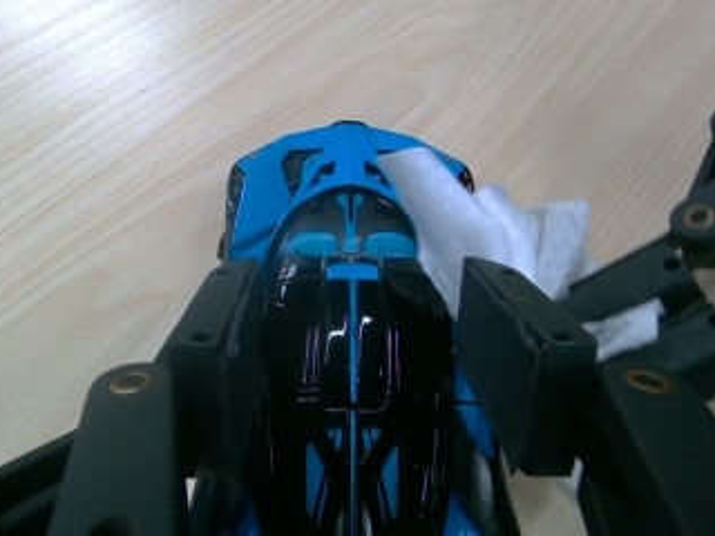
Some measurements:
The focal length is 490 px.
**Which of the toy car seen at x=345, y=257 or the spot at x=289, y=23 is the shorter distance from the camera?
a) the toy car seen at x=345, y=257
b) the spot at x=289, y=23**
a

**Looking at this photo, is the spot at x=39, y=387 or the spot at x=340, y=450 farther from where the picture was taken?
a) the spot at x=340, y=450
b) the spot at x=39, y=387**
b

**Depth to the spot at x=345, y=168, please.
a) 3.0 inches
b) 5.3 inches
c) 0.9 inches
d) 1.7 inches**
b

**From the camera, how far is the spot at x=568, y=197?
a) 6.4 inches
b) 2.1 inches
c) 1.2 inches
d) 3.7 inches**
a

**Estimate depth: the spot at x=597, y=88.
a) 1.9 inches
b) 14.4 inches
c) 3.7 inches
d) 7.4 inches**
d

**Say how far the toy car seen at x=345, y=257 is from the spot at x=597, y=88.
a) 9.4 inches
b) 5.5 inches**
b

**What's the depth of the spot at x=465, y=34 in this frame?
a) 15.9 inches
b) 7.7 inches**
b

